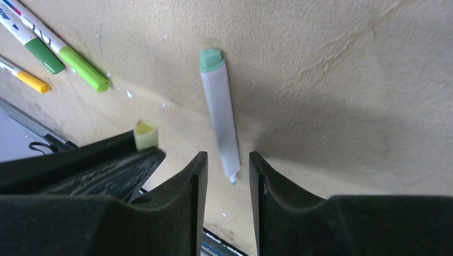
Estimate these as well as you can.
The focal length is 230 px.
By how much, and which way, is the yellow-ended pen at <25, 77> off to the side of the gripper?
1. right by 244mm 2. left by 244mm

2

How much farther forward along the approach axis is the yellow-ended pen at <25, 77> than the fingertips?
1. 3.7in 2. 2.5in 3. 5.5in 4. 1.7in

3

